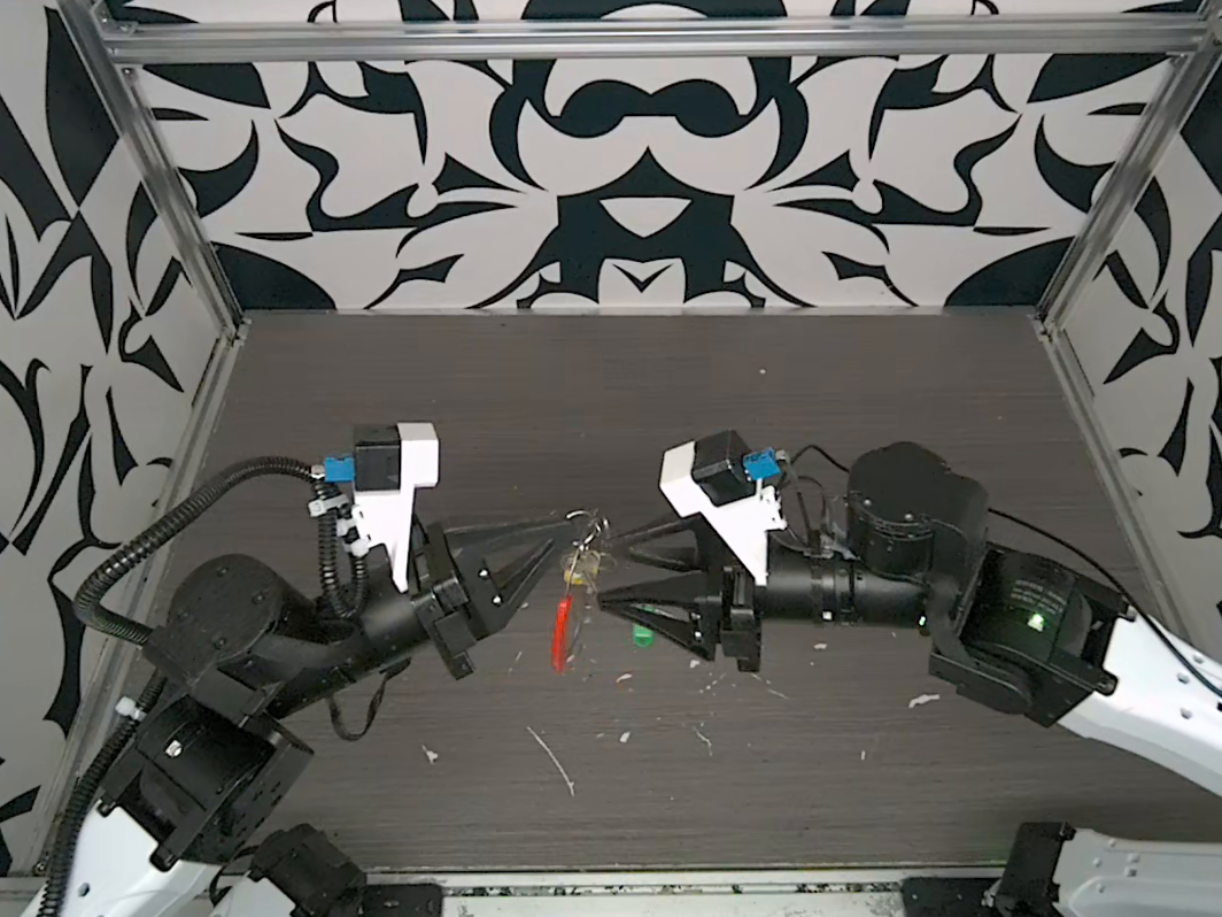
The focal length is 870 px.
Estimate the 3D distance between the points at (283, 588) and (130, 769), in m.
0.14
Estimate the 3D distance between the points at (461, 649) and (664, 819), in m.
0.42
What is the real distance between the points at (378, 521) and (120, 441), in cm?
68.0
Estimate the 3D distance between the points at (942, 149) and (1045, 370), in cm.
35.1
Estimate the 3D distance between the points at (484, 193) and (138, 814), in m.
0.83
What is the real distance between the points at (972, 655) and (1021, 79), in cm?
80.8
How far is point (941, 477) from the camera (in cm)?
45.8
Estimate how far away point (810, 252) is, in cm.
120.9
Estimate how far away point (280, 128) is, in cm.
105.5
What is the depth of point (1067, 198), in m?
1.14
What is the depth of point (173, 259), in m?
1.15
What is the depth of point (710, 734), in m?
0.87
